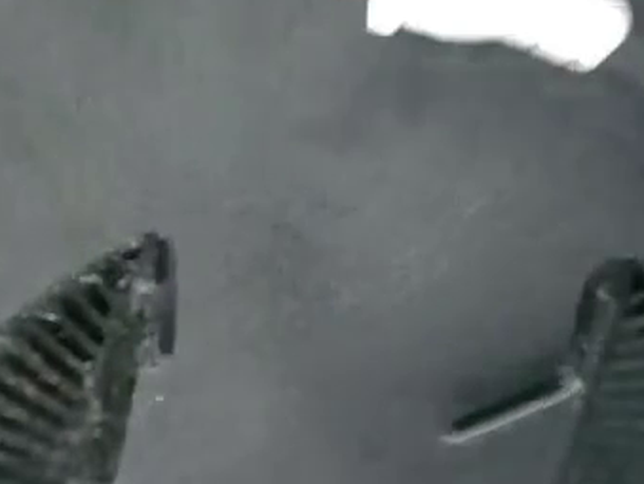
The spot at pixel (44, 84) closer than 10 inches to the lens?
Yep
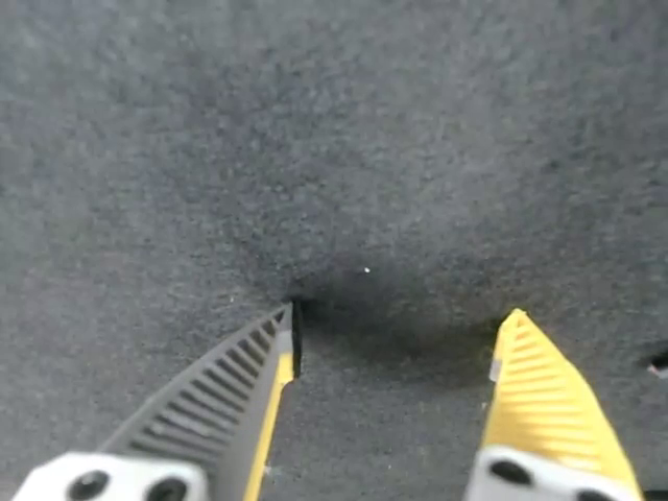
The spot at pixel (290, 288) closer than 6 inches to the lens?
Nope
